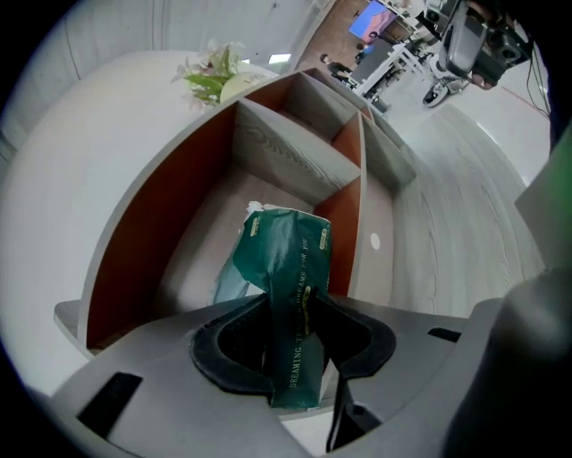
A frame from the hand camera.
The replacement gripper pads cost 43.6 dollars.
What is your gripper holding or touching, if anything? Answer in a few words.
A dark green printed pack
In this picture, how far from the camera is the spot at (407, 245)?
36.9 centimetres from the camera.
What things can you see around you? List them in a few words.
Green pack, shelf, flowers, gripper, screen, wheeled equipment
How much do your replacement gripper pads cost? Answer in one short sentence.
They cost 43.6 dollars.
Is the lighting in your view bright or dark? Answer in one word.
Bright
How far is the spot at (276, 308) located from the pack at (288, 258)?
Looks like 3.6 centimetres.
